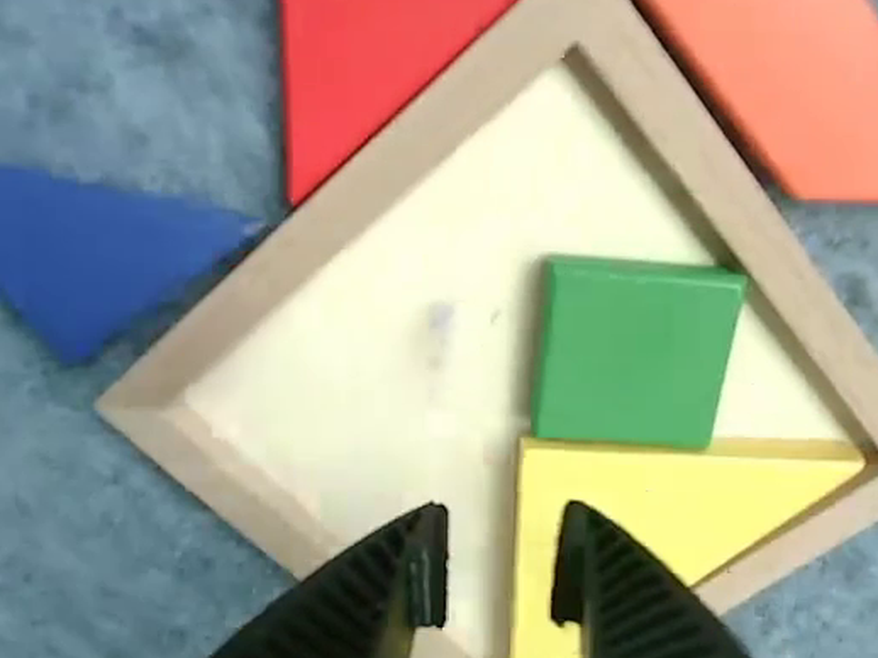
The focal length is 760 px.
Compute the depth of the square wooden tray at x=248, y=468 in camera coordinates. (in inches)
roughly 6.2 inches
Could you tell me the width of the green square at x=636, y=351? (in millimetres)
roughly 35 millimetres
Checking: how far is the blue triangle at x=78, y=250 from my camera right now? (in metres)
roughly 0.135 metres
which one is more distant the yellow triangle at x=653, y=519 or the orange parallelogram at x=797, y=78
the yellow triangle
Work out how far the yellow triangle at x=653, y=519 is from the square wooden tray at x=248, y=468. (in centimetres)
roughly 8.4 centimetres
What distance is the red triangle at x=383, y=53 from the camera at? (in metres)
roughly 0.121 metres
